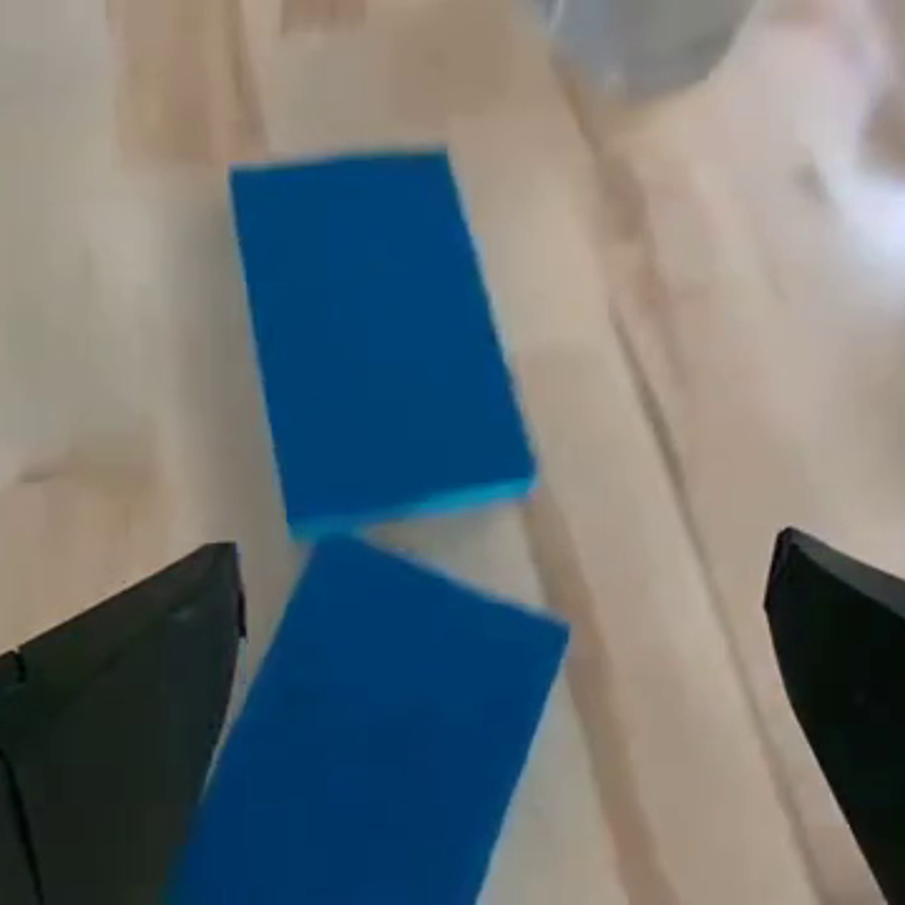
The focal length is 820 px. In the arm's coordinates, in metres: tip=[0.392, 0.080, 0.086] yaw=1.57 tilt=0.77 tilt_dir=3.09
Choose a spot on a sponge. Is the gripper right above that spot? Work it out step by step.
Sponge: at (375, 740)
Where the gripper would land: (470, 674)
Error right in the image ≈ -0.021 m
Error up in the image ≈ -0.014 m
Image right, in the arm's axes = (cos(yaw), sin(yaw)) = (cos(1.57), sin(1.57)) = (0.001, 1.000)
Image up, in the arm's axes = (-sin(yaw), cos(yaw)) = (-1.000, 0.001)
Move = error right · image right + error up · image up = -0.021 · (0.001, 1.000) + (-0.014) · (-1.000, 0.001) = (0.014, -0.021) m
New position = tip + move = (0.392, 0.080) + (0.014, -0.021) = (0.406, 0.059) m
Distance to move = √(0.014² + (-0.021)²) = 0.025 m
Lined up (within 0.02 m)? 0.025 ≥ 0.02, so no
